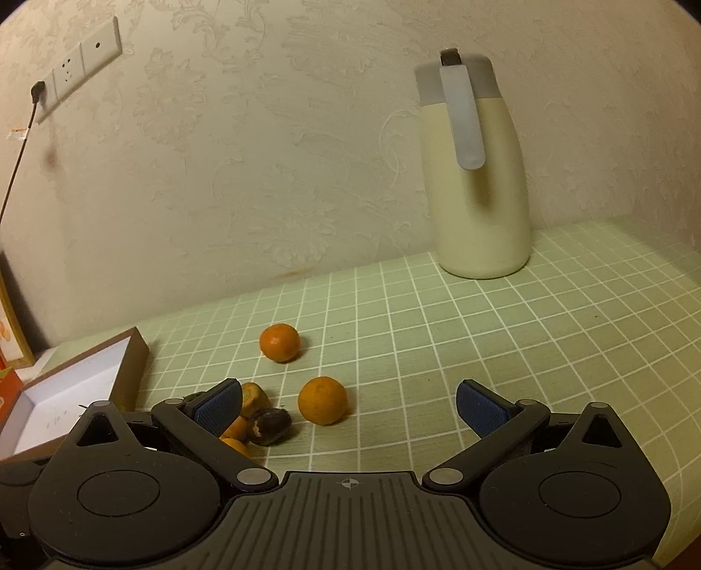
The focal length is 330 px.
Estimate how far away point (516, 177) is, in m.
0.318
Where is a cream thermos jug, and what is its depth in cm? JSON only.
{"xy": [471, 151], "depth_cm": 26.6}
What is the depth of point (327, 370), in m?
0.317
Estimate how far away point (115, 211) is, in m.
0.465
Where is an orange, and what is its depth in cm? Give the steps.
Position in the image: (322, 400)
Edges: (305, 384), (340, 418)
Size in pixels = √((340 − 305)² + (418 − 384)²) = 49 px
Real size ≈ 3.9 cm
Distance = focal length × real size ÷ size in pixels = 330 × 3.9 ÷ 49 = 26.3 cm
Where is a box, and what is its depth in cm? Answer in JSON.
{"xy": [81, 380], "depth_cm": 40.8}
